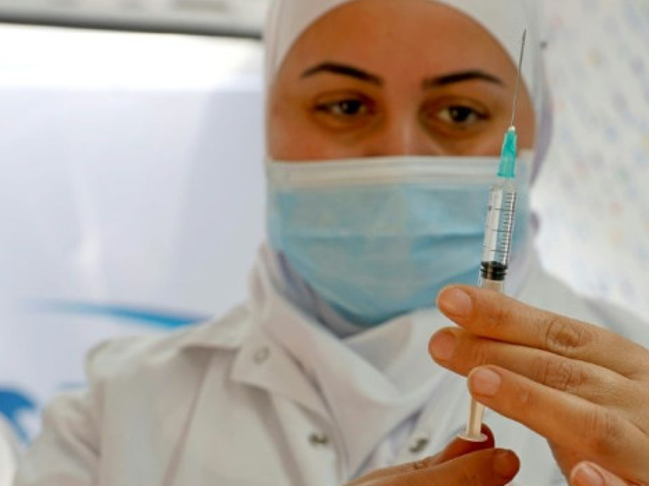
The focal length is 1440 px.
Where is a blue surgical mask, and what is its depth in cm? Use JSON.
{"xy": [385, 227], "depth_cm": 74.6}
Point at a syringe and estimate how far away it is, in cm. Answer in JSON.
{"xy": [499, 232], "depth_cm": 59.3}
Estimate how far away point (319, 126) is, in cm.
77.3
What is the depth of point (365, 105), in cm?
76.6
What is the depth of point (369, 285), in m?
0.753
